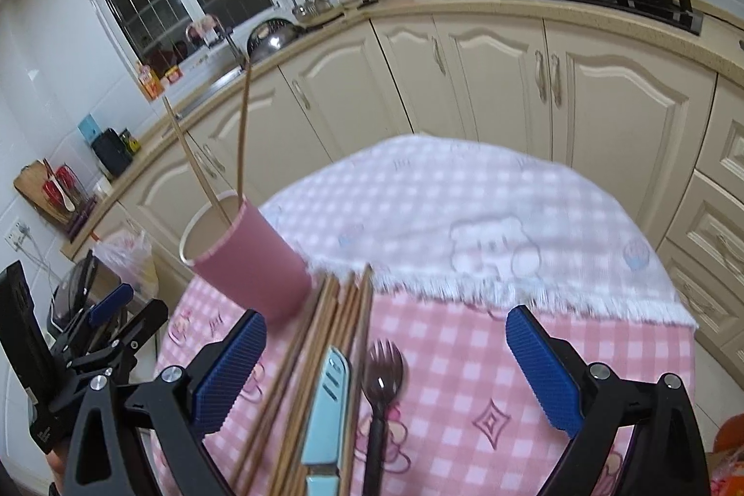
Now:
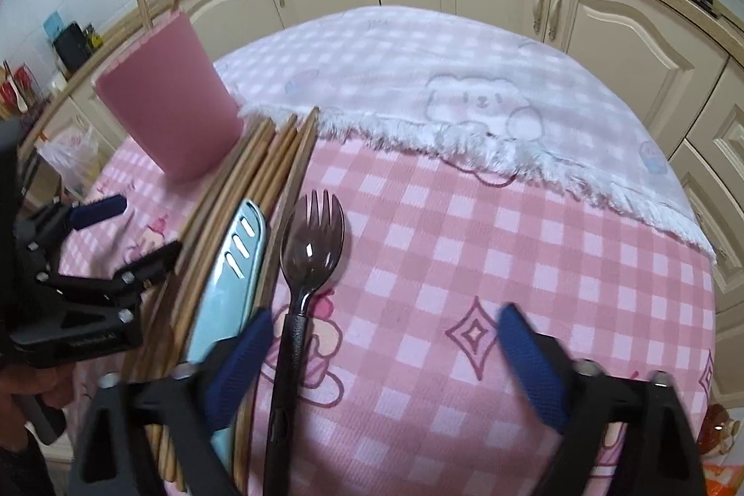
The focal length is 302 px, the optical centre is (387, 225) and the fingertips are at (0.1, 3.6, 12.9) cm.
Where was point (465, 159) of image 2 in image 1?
[480, 301]
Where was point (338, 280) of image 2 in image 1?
[402, 396]
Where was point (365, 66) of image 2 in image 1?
[400, 218]
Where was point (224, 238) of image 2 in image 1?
[320, 375]
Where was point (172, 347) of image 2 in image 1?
[284, 447]
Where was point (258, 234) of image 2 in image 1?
[344, 371]
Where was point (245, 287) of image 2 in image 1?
[340, 407]
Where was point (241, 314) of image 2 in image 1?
[339, 424]
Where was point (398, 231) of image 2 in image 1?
[438, 361]
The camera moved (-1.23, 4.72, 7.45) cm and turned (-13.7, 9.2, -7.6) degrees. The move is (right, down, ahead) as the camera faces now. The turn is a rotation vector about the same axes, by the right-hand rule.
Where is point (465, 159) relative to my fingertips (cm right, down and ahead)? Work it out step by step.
In image 1: (480, 301)
Lens distortion: too large to triangulate
Depth: about 15.9 cm
Right of the camera: about 4.3 cm
Down from the camera: about -3.6 cm
From the fingertips = (right, down, depth) - fingertips = (4.3, -3.6, 15.9) - (0.1, 3.6, 12.9) = (4.2, -7.2, 3.0) cm
Would the fingertips close on that exact spot? no
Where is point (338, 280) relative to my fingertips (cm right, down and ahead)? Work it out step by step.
In image 1: (402, 396)
Lens distortion: too large to triangulate
Depth: about 13.8 cm
Right of the camera = (x - centre x) * depth / focal length = (338 - 387) * 13.8 / 302 = -2.2 cm
Down from the camera = (y - centre y) * depth / focal length = (280 - 225) * 13.8 / 302 = 2.5 cm
From the fingertips = (right, down, depth) - fingertips = (-2.2, 2.5, 13.8) - (0.1, 3.6, 12.9) = (-2.3, -1.1, 0.9) cm
Would the fingertips close on that exact spot? maybe
